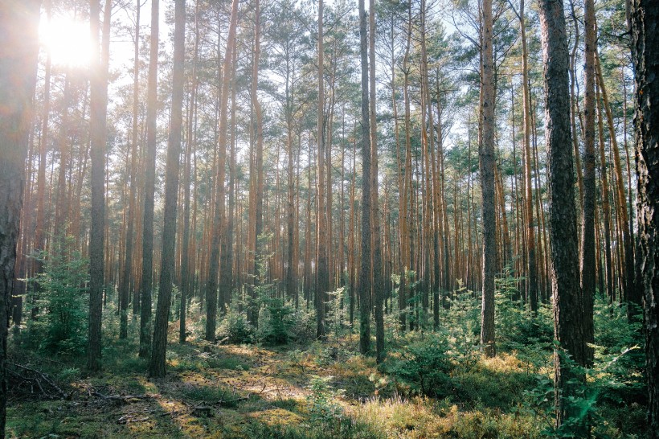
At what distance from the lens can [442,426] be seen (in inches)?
198

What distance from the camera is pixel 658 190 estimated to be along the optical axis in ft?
7.32

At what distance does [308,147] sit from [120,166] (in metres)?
14.0

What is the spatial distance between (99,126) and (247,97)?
11733mm

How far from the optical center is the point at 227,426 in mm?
5031

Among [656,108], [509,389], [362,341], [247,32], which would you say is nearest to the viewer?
[656,108]

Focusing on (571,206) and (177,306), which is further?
(177,306)

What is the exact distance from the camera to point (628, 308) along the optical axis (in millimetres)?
10312

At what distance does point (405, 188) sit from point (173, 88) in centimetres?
1080

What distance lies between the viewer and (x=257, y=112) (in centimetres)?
1520

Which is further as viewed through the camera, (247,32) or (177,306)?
(177,306)

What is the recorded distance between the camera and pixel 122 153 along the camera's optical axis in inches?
909

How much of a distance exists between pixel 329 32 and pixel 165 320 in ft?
46.4

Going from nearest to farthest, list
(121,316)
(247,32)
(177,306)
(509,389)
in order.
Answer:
1. (509,389)
2. (121,316)
3. (247,32)
4. (177,306)

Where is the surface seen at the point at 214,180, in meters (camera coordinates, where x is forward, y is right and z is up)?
(19.84, -6.81, 2.30)

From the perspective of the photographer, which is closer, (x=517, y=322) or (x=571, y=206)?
(x=571, y=206)

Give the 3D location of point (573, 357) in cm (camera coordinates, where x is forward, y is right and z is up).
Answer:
(401, 291, -164)

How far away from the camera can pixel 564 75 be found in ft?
13.9

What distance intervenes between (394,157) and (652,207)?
2116 centimetres

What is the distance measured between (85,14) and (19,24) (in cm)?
1613

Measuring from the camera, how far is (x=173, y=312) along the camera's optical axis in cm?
1989

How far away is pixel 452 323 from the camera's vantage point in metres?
13.7

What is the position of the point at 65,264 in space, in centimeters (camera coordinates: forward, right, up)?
(947, -744, -126)
